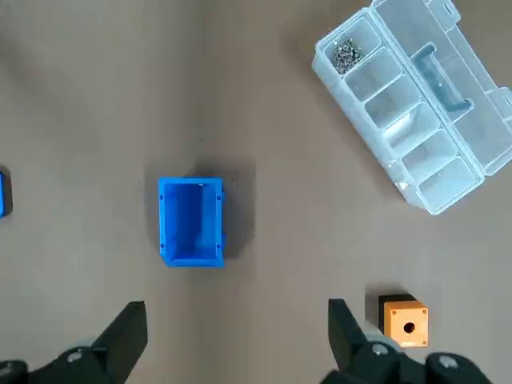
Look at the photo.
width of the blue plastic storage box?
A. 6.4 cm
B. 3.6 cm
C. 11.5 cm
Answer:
C
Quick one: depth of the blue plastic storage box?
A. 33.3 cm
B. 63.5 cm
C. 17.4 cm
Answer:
B
